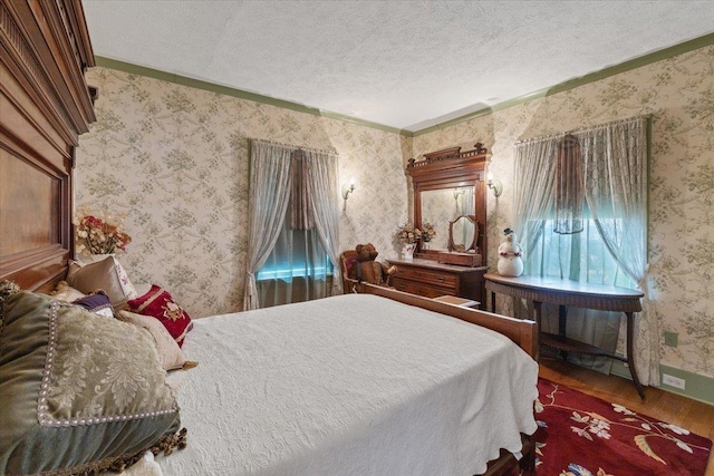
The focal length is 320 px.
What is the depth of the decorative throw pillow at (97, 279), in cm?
150.2
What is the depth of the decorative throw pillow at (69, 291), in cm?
132.7
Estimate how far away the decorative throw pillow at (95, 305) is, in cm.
116.5
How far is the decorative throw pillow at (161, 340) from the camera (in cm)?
125.5
